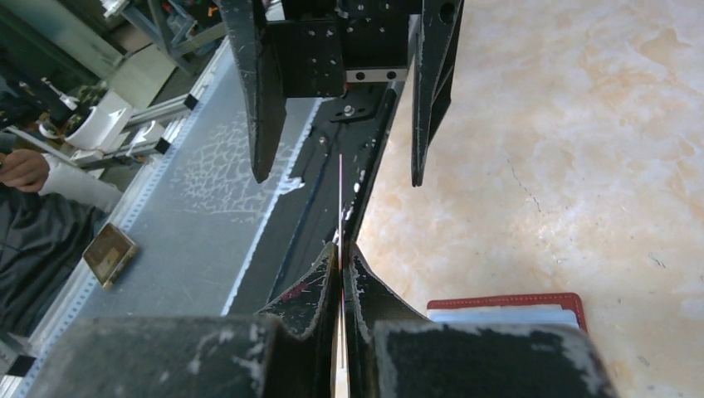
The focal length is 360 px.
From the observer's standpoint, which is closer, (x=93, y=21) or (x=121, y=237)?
(x=121, y=237)

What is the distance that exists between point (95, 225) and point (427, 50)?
109.8cm

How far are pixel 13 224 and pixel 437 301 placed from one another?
1076 millimetres

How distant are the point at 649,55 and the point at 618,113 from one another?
62 mm

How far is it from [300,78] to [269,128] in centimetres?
5.1

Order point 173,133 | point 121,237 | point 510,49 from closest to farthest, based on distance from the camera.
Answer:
point 510,49, point 121,237, point 173,133

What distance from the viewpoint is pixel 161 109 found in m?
0.830

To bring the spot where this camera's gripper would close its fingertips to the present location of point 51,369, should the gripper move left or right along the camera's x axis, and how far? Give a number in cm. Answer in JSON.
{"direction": "left", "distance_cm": 2.2}

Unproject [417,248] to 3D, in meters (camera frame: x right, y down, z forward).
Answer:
(0.057, 0.041, 0.316)

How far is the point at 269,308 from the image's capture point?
0.083 m

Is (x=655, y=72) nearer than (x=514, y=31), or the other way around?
(x=655, y=72)

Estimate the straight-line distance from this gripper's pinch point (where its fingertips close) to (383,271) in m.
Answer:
0.180

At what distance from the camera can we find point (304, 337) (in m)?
0.041

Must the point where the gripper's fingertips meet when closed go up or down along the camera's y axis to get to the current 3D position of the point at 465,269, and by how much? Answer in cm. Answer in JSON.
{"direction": "down", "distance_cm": 3.3}

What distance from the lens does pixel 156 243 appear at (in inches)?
21.74

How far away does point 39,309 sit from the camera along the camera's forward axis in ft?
2.853

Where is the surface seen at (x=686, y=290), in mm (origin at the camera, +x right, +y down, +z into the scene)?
(193, 52, 206)

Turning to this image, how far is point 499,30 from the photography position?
40.6 cm

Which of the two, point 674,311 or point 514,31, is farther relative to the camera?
point 514,31

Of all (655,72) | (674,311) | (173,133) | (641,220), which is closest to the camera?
(674,311)

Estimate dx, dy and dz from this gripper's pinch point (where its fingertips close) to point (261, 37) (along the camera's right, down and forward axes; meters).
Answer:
(-0.042, -0.102, 0.029)

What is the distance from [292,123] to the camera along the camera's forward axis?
1.732ft

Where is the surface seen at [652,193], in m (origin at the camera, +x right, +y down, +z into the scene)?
(0.203, -0.005, 0.240)

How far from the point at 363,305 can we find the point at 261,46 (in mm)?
146

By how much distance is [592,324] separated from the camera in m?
0.221

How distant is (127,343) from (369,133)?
1.344 feet

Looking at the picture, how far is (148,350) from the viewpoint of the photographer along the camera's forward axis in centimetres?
3.2
